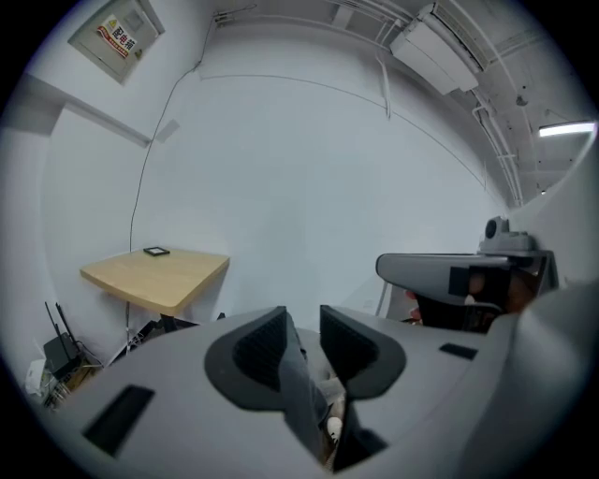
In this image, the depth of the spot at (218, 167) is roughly 73.0 cm.
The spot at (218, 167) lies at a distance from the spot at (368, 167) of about 98.4 cm.
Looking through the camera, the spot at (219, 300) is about 85.4 cm away.
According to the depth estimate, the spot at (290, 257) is 88.8 cm from the camera.
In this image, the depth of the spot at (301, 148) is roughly 78.9 cm.
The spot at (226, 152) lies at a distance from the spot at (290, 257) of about 76.7 cm.
